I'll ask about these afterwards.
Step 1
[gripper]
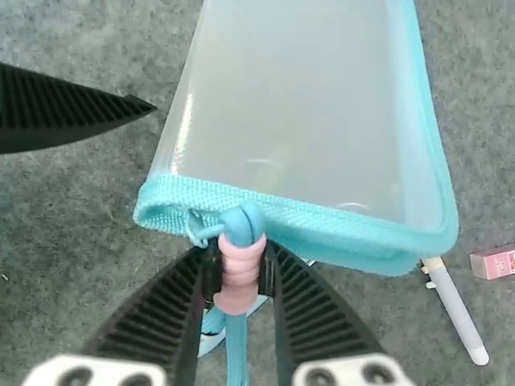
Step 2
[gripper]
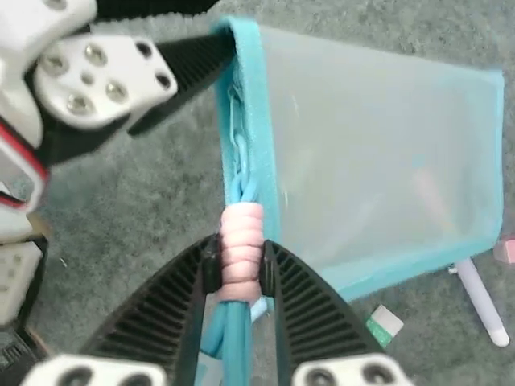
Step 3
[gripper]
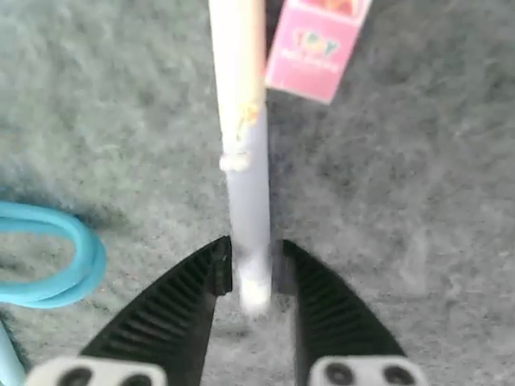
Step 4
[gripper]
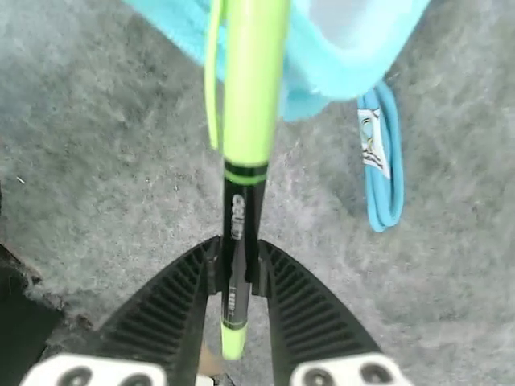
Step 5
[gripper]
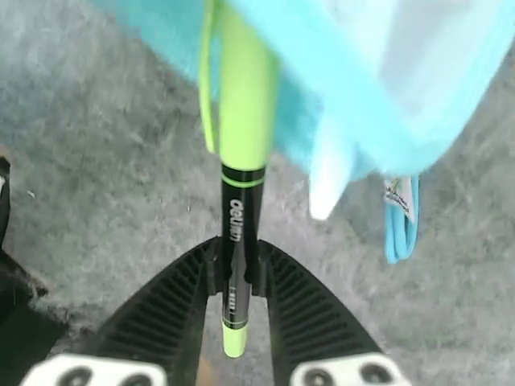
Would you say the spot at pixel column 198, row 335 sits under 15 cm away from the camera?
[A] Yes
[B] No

[A] Yes

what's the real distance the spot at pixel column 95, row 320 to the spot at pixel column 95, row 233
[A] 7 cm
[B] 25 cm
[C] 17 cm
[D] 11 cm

[A] 7 cm

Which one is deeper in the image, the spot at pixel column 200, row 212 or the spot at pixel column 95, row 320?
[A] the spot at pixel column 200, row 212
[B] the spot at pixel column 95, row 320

[B] the spot at pixel column 95, row 320

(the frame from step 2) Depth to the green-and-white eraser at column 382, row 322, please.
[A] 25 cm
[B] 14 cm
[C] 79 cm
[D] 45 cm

[A] 25 cm

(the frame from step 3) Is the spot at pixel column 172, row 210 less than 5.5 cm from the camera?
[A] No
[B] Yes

[A] No

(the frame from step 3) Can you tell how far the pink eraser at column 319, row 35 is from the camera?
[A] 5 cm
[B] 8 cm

[B] 8 cm

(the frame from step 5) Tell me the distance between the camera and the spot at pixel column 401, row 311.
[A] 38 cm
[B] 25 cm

[B] 25 cm

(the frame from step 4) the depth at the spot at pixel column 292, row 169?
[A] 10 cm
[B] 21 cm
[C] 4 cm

[B] 21 cm

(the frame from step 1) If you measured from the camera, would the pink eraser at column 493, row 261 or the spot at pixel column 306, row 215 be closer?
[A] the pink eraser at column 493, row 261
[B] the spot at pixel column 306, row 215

[B] the spot at pixel column 306, row 215

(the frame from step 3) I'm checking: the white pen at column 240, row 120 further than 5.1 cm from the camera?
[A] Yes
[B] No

[A] Yes

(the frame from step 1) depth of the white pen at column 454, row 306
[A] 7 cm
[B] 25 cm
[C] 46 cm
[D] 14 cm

[B] 25 cm

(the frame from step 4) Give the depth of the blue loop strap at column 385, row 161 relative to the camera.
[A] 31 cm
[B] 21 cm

[B] 21 cm

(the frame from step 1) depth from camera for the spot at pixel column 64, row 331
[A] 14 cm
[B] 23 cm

[B] 23 cm

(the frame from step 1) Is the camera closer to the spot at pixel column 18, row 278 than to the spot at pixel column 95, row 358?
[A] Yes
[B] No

[B] No

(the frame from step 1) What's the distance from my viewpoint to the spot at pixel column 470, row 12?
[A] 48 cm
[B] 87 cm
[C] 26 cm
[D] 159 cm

[C] 26 cm

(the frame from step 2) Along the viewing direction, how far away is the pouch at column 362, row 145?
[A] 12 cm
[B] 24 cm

[B] 24 cm

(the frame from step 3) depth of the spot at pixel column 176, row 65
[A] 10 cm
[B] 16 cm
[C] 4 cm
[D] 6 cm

[A] 10 cm

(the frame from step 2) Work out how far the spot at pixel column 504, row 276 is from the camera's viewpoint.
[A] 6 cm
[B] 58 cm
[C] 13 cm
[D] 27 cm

[D] 27 cm

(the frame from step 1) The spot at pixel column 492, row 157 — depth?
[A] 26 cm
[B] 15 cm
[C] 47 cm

[A] 26 cm

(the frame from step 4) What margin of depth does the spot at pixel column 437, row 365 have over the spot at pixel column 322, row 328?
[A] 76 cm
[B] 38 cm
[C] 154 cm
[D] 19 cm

[D] 19 cm

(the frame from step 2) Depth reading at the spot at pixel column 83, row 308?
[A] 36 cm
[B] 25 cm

[B] 25 cm

